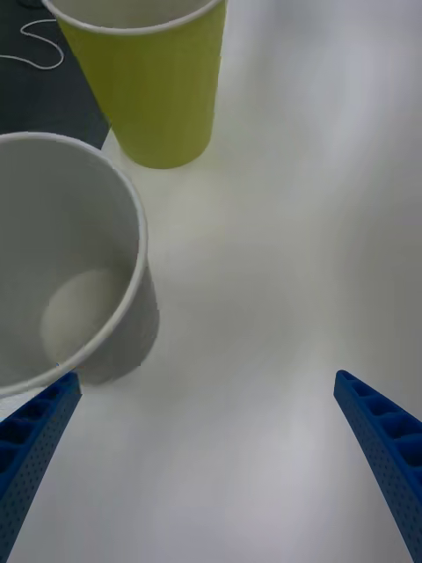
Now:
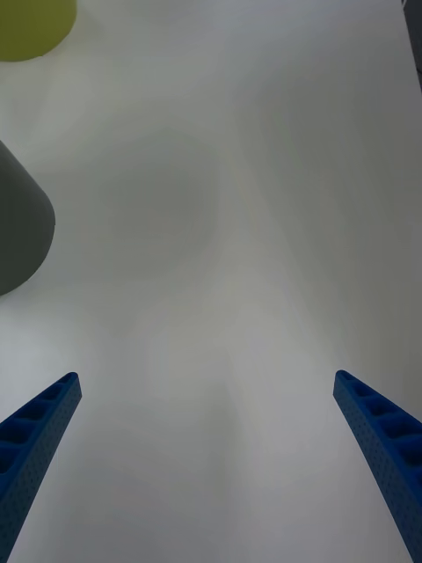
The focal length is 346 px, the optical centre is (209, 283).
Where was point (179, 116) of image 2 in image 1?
[285, 260]
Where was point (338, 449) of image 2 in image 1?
out of view
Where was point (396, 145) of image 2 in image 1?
out of view
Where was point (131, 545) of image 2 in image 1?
out of view
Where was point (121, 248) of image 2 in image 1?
[214, 369]
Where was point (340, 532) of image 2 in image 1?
out of view
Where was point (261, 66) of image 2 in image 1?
[362, 233]
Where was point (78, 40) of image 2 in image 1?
[209, 164]
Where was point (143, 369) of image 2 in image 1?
[215, 489]
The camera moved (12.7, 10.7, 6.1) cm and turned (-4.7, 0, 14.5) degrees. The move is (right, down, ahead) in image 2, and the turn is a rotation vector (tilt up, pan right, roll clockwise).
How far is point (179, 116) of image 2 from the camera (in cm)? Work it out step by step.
In image 1: (285, 260)
Lens distortion: small
With the camera's turn undone = (285, 260) rotated by (4.7, 0, -14.5) degrees = (274, 213)
Disparity in y = 213 - 116 = 97 px
Pixels from centre = 213 - 283 = -70 px
Depth = (focal length * move down - pixels from centre * move ahead) / disparity = (346 * 10.7 - (-70) * 6.1) / 97 = (3702.2 - (-427)) / 97 = 4129.2 / 97 = 42.6 cm
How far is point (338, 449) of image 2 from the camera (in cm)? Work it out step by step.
In image 1: out of view, so can't triangulate
Depth: about 31.2 cm
